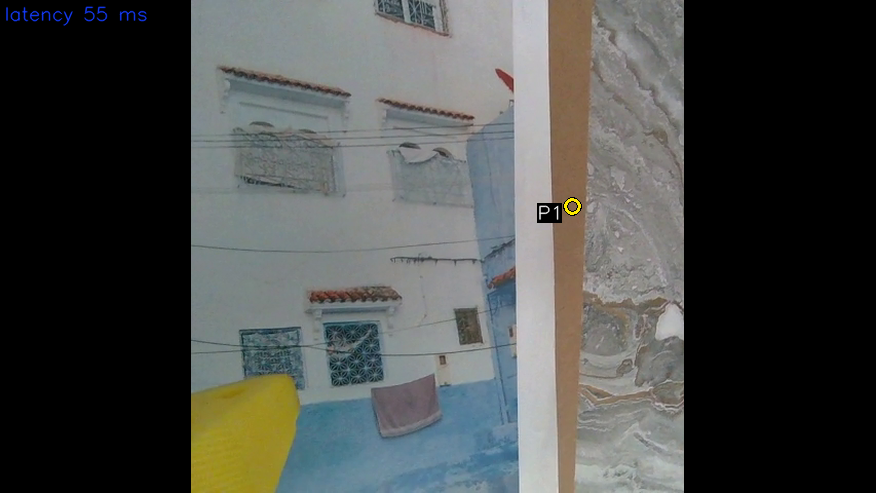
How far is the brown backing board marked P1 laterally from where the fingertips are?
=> 0.03 m right
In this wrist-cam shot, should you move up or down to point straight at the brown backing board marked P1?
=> Up
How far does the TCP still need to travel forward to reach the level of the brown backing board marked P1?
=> Around 0.09 m
